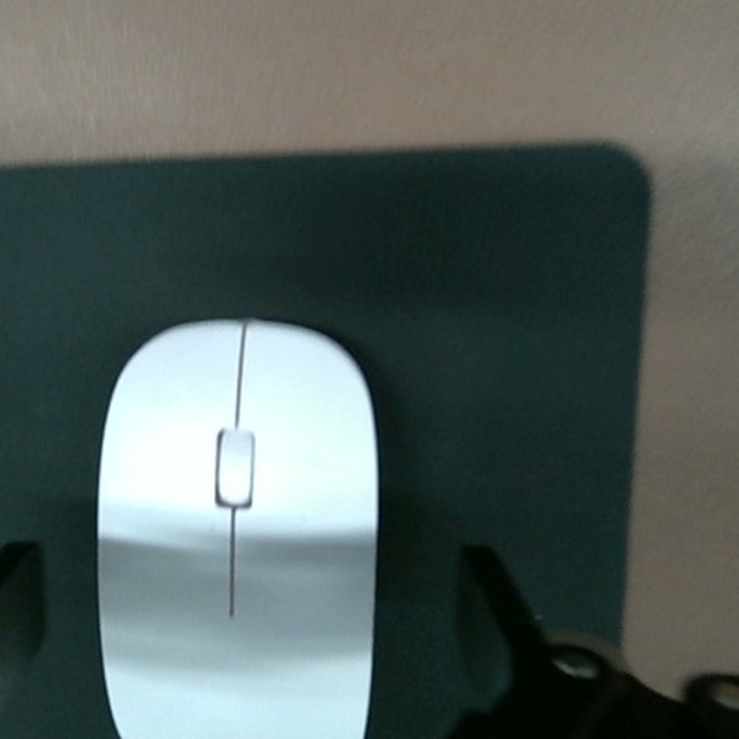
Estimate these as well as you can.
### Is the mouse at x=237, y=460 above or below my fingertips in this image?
The mouse at x=237, y=460 appears above the fingertips in the image.

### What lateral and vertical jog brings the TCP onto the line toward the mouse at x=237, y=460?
It needs 0.1 cm to the left and 3.6 cm up.

